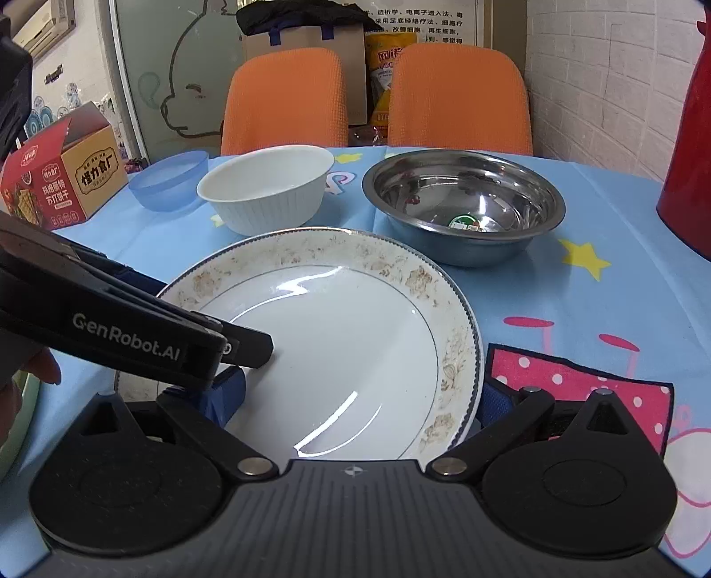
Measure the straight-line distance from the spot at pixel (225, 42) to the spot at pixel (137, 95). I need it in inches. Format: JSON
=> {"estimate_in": 23.3}
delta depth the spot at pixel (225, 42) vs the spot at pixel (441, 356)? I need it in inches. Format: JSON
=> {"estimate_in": 35.2}
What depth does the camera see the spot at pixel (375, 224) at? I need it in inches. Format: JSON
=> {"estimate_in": 10.3}
